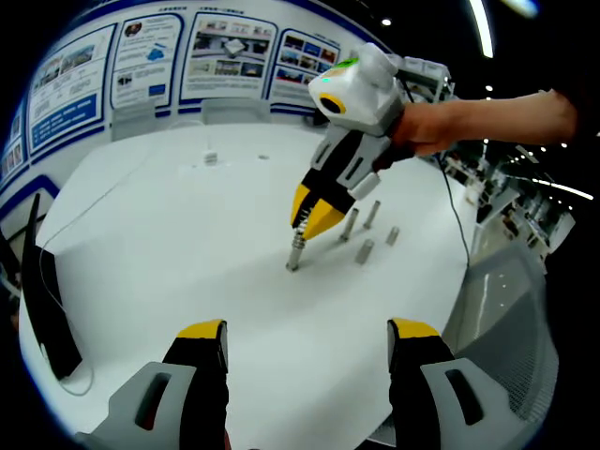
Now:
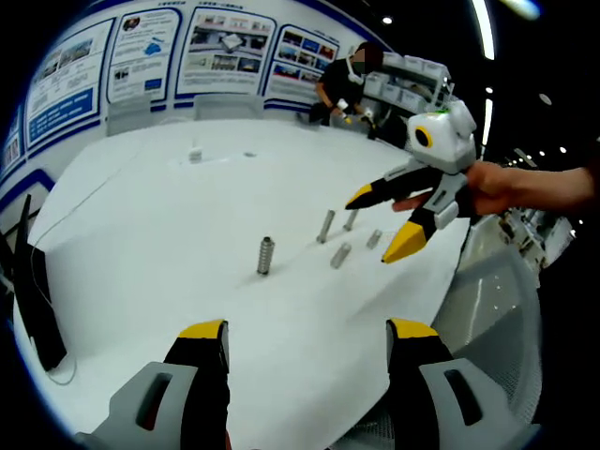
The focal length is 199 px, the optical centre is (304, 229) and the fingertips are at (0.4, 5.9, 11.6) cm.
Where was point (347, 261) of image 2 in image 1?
[371, 257]
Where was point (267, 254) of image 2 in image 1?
[298, 250]
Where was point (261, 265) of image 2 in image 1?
[292, 260]
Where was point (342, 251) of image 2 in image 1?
[366, 248]
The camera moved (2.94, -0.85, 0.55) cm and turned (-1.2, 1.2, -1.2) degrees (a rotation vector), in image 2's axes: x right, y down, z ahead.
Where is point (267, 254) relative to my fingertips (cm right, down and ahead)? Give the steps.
In image 1: (298, 250)
Lens distortion: small
Without the rotation = (298, 250) rotated by (1.2, -1.2, 1.2) degrees = (293, 246)
Parallax in x = 293 - 267 = 26 px
Pixels from centre = 293 - 304 = -11 px
Depth = (focal length · move right - pixels from centre · move ahead) / parallax = (199 · 2.94 - (-11) · 0.55) / 26 = (585.06 - (-6.05)) / 26 = 591.11 / 26 = 22.7 cm
Right of the camera = (x - centre x) · depth / focal length = (267 - 304) · 22.7 / 199 = -4.2 cm
Down from the camera = (y - centre y) · depth / focal length = (254 - 229) · 22.7 / 199 = 2.9 cm
Offset = (right, down, depth) - fingertips = (-4.2, 2.9, 22.7) - (0.4, 5.9, 11.6) = (-4.6, -3.0, 11.1) cm
Between the fingers? no
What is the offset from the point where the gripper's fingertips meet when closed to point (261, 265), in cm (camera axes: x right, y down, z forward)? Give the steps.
In image 1: (292, 260)
Lens distortion: small
Without the rotation = (292, 260) rotated by (1.2, -1.2, 1.2) degrees = (287, 255)
Parallax in x = 287 - 261 = 26 px
Pixels from centre = 287 - 304 = -17 px
Depth = (focal length · move right - pixels from centre · move ahead) / parallax = (199 · 2.94 - (-17) · 0.55) / 26 = (585.06 - (-9.35)) / 26 = 594.41 / 26 = 22.9 cm
Right of the camera ≈ -5.1 cm
Down from the camera ≈ 4.3 cm
Offset = (right, down, depth) - fingertips = (-5.1, 4.3, 22.9) - (0.4, 5.9, 11.6) = (-5.5, -1.6, 11.3) cm
Between the fingers? no
